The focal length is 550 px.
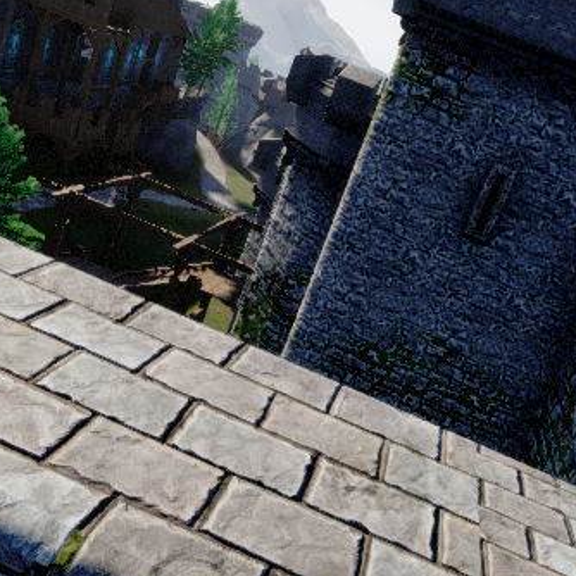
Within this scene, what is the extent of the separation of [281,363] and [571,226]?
1556cm

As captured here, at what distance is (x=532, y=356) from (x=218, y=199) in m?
46.7

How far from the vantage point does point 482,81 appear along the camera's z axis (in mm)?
14474

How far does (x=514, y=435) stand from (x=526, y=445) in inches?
29.4

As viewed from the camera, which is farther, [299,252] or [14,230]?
[14,230]

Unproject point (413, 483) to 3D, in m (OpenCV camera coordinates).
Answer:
(0.38, 0.56, 1.68)

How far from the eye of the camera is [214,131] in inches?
2922

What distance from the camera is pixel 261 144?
35154 mm

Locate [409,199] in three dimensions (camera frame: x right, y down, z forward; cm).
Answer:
(371, -272, 1620)

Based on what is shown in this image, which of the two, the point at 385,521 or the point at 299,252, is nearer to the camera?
the point at 385,521

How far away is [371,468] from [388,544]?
26 centimetres

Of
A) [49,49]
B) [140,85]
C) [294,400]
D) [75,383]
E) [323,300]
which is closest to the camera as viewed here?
[75,383]

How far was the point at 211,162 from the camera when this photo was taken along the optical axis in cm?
6923

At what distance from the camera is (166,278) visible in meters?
30.9

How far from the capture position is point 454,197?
15.8 meters

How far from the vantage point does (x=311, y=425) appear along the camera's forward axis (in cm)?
179

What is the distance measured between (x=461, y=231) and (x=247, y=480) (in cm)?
1553

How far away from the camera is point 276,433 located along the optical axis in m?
1.71

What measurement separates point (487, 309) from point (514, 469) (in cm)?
1565

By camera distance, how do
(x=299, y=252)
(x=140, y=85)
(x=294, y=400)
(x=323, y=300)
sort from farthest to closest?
1. (x=140, y=85)
2. (x=299, y=252)
3. (x=323, y=300)
4. (x=294, y=400)

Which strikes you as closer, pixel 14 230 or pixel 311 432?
pixel 311 432

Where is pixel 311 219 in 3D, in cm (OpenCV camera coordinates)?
(101, -279, 2196)

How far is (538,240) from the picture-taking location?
15.4 meters
